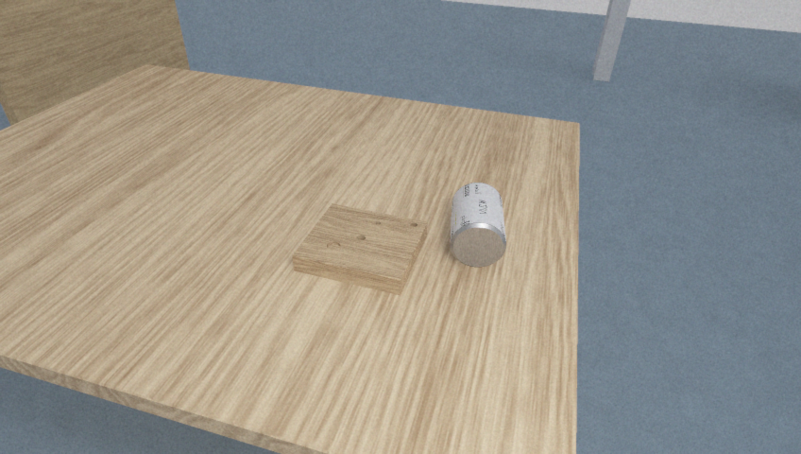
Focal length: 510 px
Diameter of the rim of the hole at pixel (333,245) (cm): 1.9
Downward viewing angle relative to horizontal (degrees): 36
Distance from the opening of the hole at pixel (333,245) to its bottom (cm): 0.5
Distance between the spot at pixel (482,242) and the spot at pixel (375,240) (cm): 14.4
